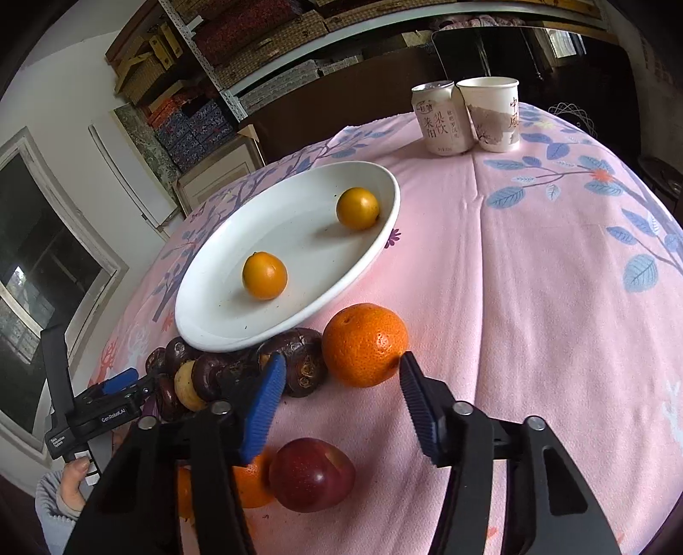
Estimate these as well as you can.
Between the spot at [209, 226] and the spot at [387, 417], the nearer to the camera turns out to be the spot at [387, 417].
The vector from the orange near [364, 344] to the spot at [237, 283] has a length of 18.9 centimetres.
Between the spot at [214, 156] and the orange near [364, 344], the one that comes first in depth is the orange near [364, 344].
